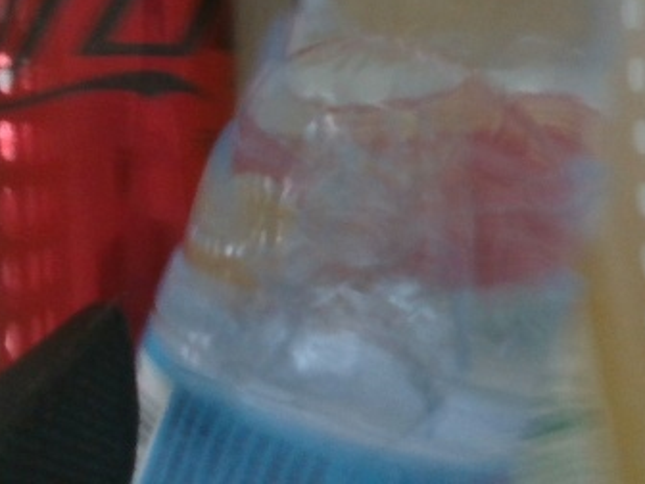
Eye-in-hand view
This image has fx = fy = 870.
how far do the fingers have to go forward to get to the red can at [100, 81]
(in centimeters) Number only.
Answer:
7.9
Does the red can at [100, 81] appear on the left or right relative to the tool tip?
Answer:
left
